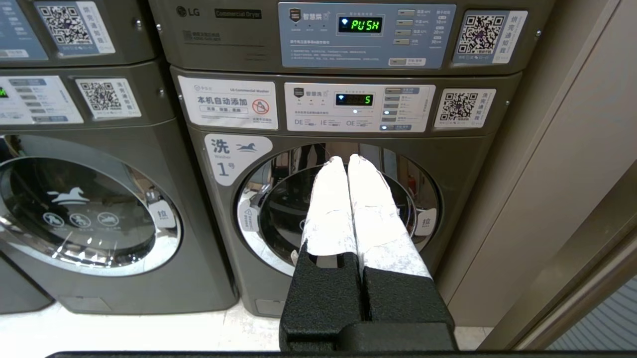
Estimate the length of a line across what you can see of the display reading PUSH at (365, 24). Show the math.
Real size: about 6.9 cm
Opposite edges: (338, 24), (381, 24)
Size in the image = 381 - 338 = 43 px
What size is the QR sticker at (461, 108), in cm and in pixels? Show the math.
Real size: about 10.3 cm
Opposite edges: (438, 108), (489, 108)
Size in the image = 489 - 438 = 51 px
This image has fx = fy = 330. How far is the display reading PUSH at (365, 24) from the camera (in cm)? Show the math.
Depth = focal length * real size / size in the image = 330 * 6.9 / 43 = 53.0 cm
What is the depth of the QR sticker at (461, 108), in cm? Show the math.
Depth = focal length * real size / size in the image = 330 * 10.3 / 51 = 66.6 cm
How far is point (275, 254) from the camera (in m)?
0.94
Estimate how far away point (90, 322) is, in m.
1.22
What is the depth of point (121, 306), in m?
1.18
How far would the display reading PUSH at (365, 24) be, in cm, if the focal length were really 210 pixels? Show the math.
Depth = focal length * real size / size in the image = 210 * 6.9 / 43 = 33.7 cm
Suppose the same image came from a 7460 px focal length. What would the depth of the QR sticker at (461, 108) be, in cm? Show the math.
Depth = focal length * real size / size in the image = 7460 * 10.3 / 51 = 1506.6 cm
